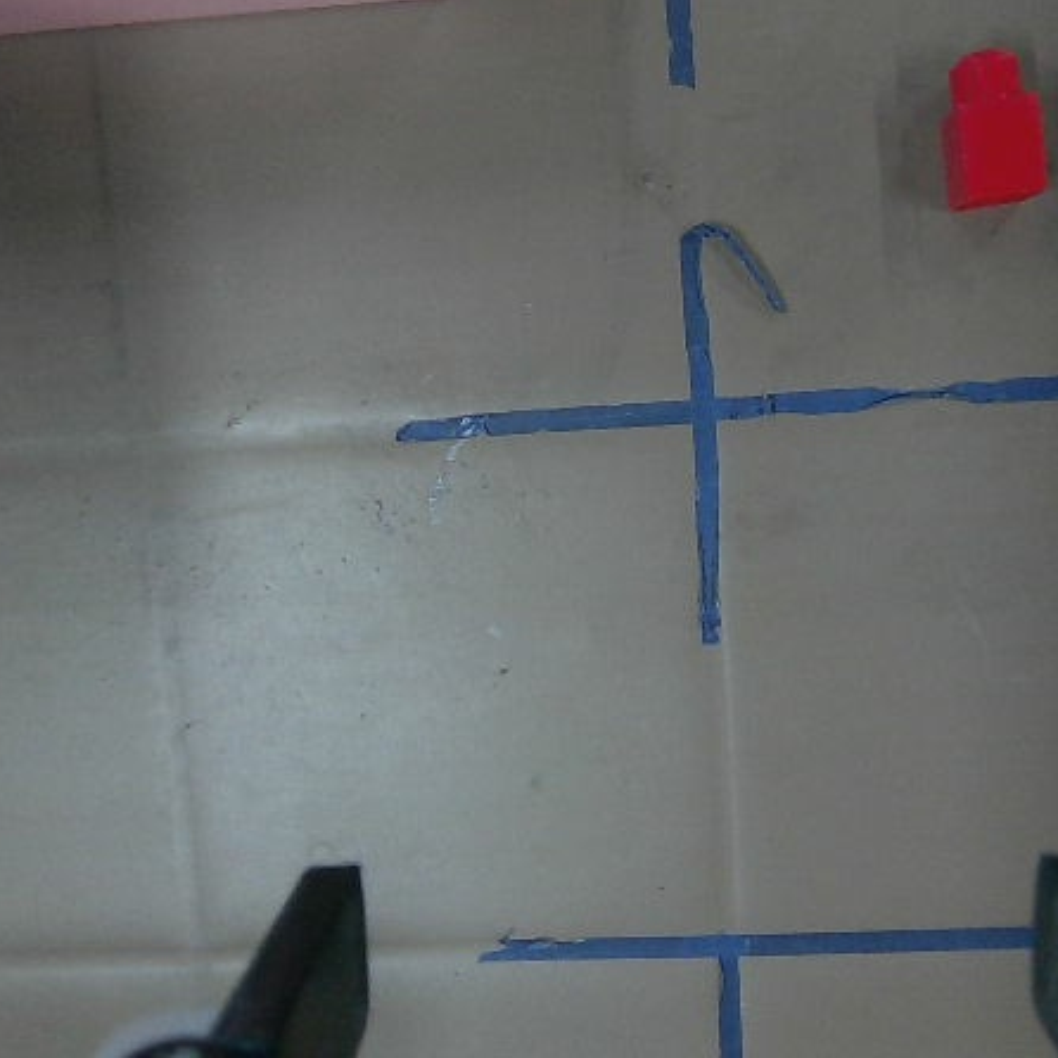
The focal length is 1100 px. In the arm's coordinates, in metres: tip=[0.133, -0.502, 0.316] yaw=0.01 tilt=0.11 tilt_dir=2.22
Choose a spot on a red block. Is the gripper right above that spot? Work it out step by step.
Red block: pixel (995, 126)
Spot straight below the gripper: (692, 602)
Gap right in the picture ≈ 0.121 m
Gap up in the picture ≈ 0.187 m
Picture right, in the arm's axes = (cos(yaw), sin(yaw)) = (cos(0.01), sin(0.01)) = (1.000, 0.010)
Picture up, in the arm's axes = (-sin(yaw), cos(yaw)) = (-0.010, 1.000)
Move = gap right × picture right + gap up × picture up = 0.121 × (1.000, 0.010) + 0.187 × (-0.010, 1.000) = (0.119, 0.188) m
Goal = tip + move = (0.133, -0.502) + (0.119, 0.188) = (0.252, -0.314) m
Length of the move = √(0.119² + 0.188²) = 0.222 m
Lined up (within 0.02 m)? 0.222 ≥ 0.02, so no
